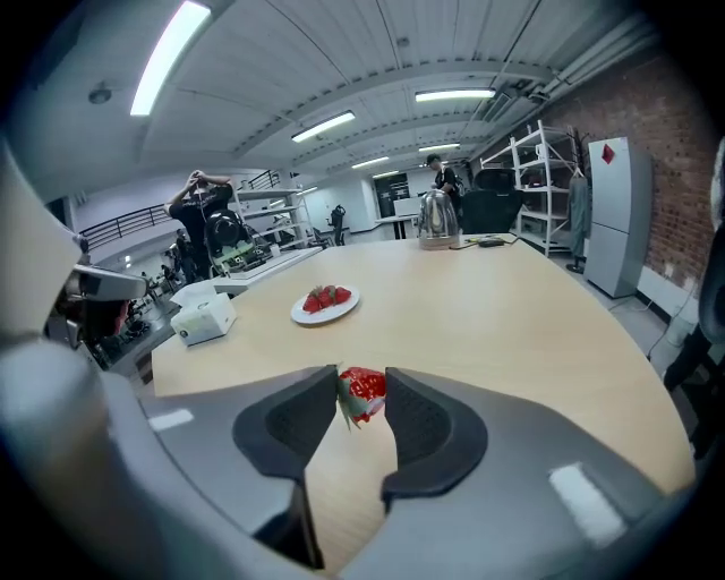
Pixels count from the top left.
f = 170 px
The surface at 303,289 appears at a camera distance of 49 cm.
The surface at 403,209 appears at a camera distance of 246 cm.
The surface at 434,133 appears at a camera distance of 351 cm.
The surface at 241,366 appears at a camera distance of 23 cm.
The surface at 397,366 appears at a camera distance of 19 cm.
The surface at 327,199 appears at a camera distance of 545 cm.
